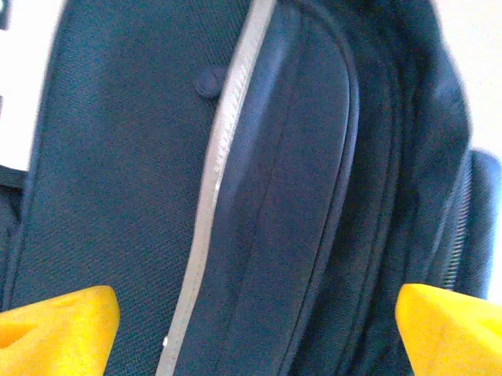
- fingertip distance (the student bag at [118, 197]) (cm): 10.5
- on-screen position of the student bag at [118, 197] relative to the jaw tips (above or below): above
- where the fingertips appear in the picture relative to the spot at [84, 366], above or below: above
